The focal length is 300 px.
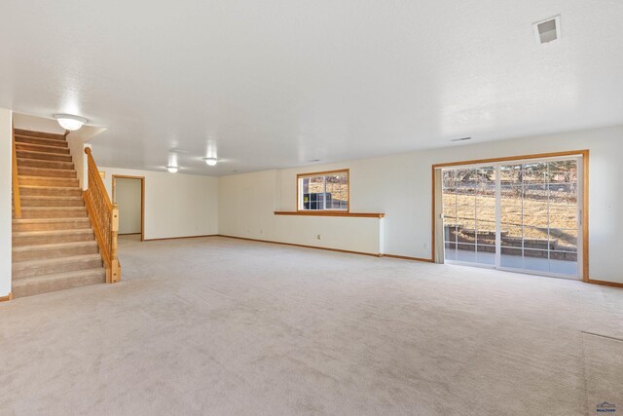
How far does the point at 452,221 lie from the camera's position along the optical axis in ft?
19.6

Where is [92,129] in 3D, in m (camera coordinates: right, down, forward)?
(-3.53, -1.27, 4.82)

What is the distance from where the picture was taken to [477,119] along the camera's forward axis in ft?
13.1

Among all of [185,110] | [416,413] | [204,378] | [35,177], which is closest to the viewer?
[416,413]

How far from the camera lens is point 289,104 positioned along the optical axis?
136 inches

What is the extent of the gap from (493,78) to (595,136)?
3.09 meters

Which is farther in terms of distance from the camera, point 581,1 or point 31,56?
point 31,56

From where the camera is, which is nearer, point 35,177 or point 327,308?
point 327,308

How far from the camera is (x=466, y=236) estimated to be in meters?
5.86

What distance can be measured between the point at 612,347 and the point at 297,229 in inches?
270

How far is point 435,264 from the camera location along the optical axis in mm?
5844

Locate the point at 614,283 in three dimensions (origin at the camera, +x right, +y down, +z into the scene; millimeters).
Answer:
(4357, 1091, 4297)

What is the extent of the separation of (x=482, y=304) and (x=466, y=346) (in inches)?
50.6

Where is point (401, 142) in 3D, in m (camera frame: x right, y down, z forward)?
(1.65, -1.19, 5.46)

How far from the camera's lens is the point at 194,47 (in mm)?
2201

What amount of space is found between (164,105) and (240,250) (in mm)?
4692

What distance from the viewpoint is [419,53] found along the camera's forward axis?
89.3 inches

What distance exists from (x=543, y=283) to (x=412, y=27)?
14.4ft

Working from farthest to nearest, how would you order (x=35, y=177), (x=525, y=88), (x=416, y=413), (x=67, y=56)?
1. (x=35, y=177)
2. (x=525, y=88)
3. (x=67, y=56)
4. (x=416, y=413)

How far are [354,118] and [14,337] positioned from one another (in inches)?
163

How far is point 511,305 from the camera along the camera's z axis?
3.47m

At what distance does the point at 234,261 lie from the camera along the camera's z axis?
20.0 ft

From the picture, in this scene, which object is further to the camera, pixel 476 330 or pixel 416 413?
pixel 476 330
